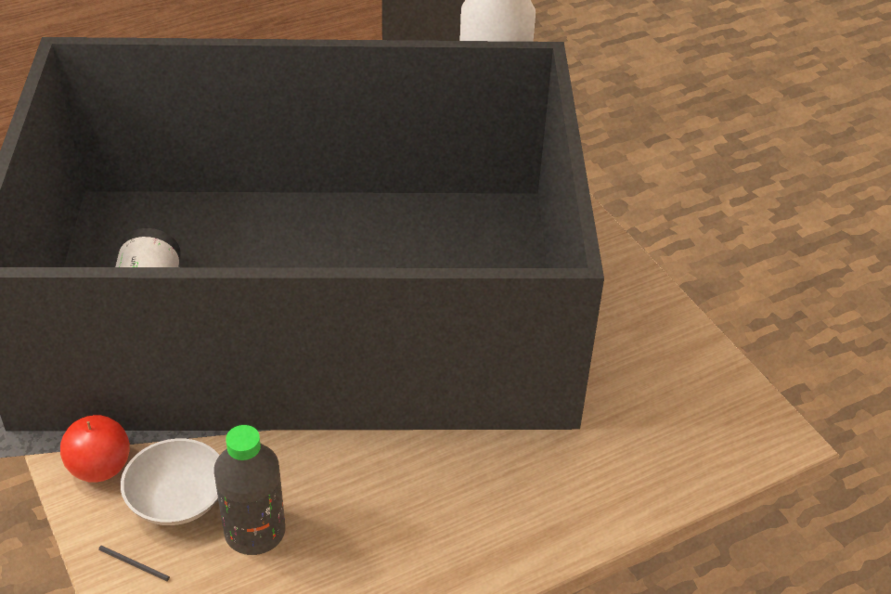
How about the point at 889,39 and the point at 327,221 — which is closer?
the point at 327,221

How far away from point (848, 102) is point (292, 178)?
176.7 centimetres

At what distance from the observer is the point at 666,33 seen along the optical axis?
3.092 meters

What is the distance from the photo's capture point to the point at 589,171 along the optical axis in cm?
269.6

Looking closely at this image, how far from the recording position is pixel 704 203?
262.9 centimetres

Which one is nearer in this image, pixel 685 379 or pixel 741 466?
pixel 741 466

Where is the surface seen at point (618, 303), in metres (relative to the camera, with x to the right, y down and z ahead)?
(0.202, 0.008, 1.468)

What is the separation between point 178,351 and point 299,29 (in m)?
0.914

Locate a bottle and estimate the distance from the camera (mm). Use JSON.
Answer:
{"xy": [250, 493], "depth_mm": 1140}

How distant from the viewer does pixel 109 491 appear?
4.120 feet

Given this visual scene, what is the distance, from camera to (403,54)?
145.2 centimetres

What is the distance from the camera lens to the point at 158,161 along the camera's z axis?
1550 mm

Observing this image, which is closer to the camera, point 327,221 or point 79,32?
point 327,221

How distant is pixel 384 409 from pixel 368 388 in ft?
0.121

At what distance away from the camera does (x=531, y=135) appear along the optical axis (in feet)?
5.046

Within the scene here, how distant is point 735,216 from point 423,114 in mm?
1258

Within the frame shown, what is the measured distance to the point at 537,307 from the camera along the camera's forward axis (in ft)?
3.940

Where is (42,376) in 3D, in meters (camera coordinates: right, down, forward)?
(-0.401, 0.079, 1.249)
